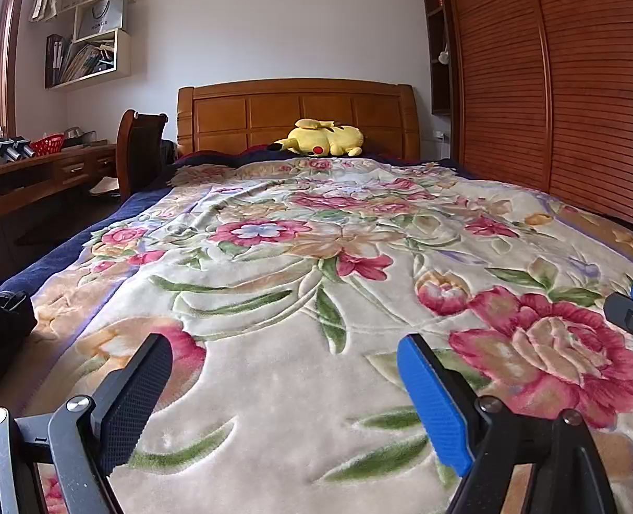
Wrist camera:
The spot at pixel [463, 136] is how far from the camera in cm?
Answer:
151cm
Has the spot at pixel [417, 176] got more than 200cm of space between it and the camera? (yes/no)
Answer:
no
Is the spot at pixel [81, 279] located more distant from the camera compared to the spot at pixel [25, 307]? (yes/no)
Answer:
yes
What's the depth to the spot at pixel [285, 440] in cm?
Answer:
20cm
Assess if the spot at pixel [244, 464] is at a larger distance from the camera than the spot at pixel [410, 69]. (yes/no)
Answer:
no
